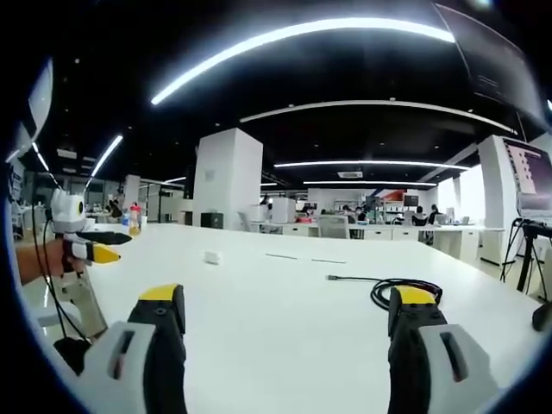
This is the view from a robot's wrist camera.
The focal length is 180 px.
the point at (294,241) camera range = 103.8 cm.
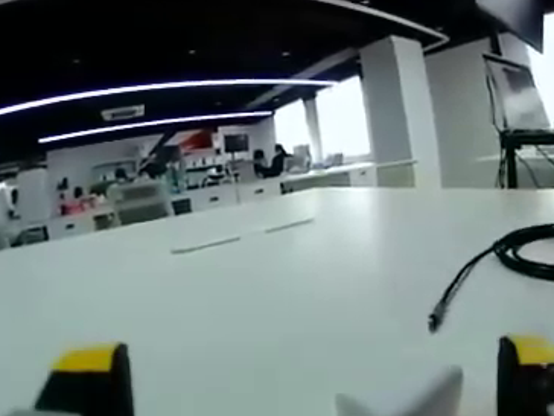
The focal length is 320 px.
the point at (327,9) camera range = 339.1 cm.
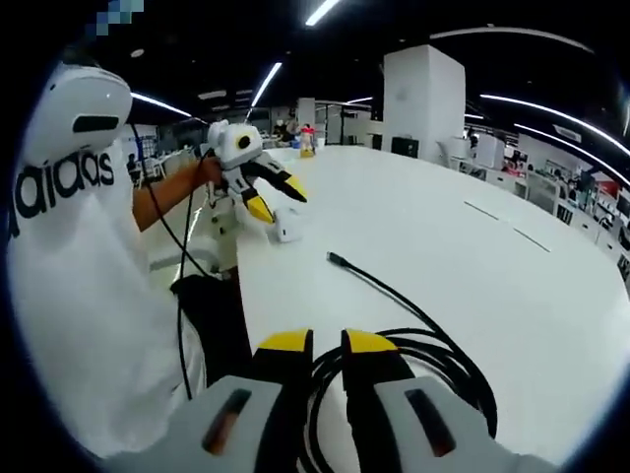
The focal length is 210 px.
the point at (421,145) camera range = 268.2 cm.
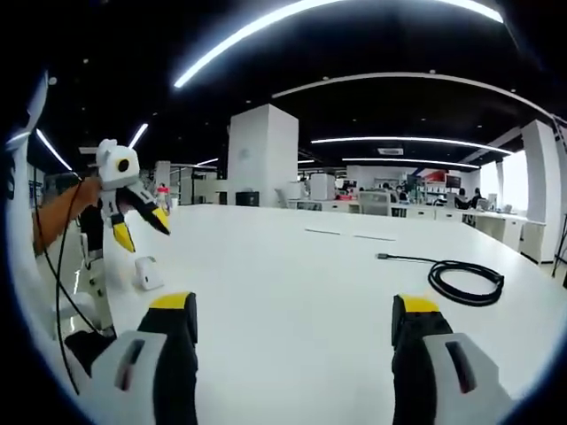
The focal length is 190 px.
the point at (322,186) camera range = 270.7 cm.
